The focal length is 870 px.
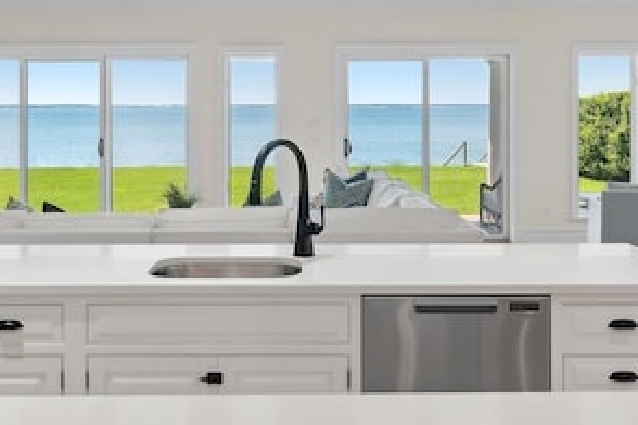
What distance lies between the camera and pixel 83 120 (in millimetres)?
8514

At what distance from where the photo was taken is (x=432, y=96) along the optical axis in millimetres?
8547

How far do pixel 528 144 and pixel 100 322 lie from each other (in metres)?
6.47

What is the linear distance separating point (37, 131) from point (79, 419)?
303 inches

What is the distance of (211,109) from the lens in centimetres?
829

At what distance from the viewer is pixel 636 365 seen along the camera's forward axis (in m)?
2.71

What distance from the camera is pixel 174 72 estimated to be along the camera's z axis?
8315 millimetres

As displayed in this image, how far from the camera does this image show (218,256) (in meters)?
3.14

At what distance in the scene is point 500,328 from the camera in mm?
2683

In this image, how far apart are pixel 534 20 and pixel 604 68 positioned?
0.85 m

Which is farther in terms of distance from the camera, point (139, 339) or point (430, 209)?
point (430, 209)

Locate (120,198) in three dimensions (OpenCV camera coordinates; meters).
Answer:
(-1.97, -0.15, 8.60)

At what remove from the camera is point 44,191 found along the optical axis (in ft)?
28.3

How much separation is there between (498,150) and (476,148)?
220 millimetres

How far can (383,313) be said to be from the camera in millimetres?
2675

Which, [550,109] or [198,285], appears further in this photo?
[550,109]

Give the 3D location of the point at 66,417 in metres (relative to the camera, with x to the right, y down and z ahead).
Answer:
(-0.37, 0.30, 1.31)

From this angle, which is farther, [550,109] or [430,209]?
[550,109]

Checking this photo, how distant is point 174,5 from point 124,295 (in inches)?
236

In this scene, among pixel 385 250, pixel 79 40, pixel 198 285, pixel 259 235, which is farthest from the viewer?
pixel 79 40

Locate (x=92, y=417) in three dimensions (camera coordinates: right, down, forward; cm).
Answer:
(-33, 30, 130)

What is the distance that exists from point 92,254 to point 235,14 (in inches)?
213

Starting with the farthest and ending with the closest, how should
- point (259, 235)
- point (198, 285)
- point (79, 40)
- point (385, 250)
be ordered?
point (79, 40)
point (259, 235)
point (385, 250)
point (198, 285)
